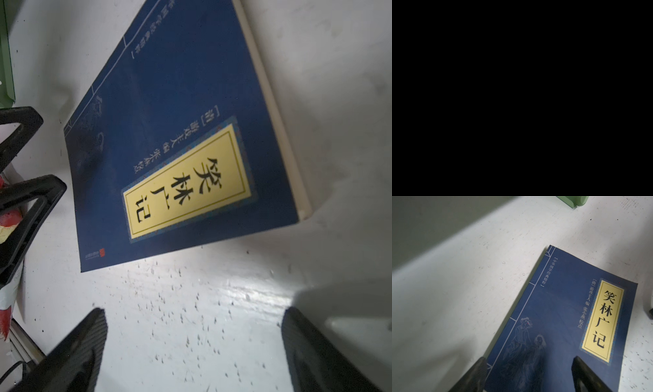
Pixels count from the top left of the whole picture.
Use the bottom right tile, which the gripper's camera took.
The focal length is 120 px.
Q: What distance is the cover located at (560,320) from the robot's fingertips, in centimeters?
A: 6 centimeters
